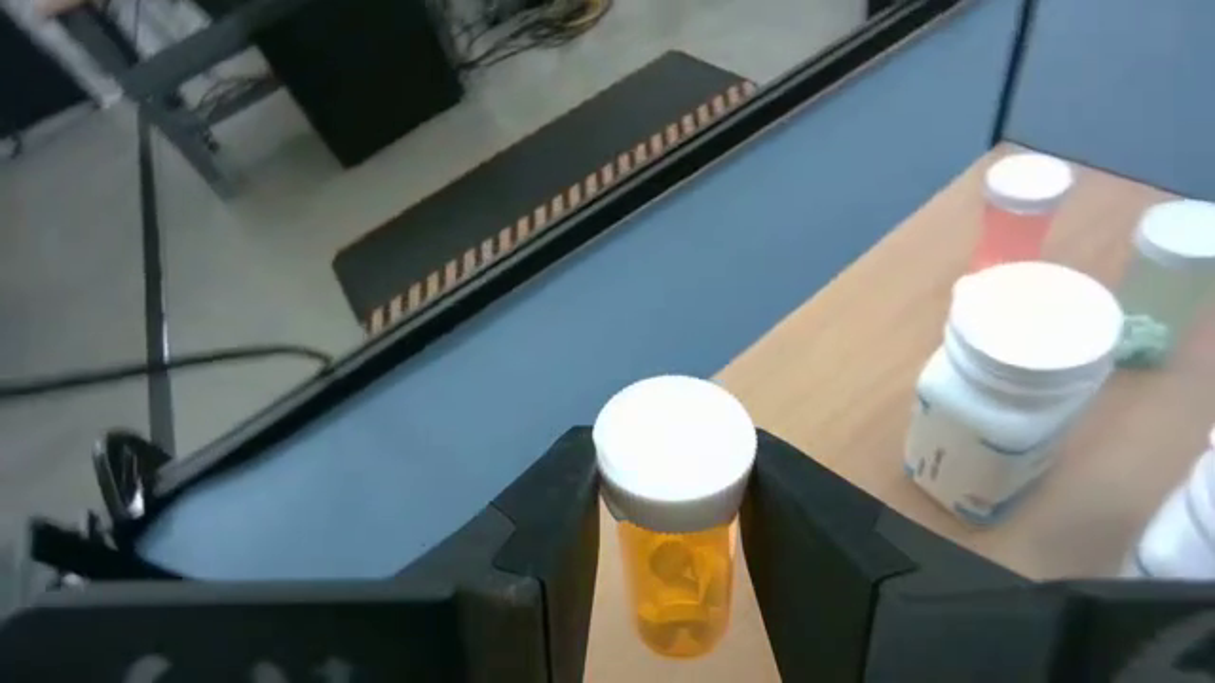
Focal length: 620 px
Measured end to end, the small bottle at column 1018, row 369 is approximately 3 in.
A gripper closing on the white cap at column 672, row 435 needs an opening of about 1 in.
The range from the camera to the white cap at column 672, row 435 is 4 in.
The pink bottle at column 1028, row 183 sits 9 in from the camera.
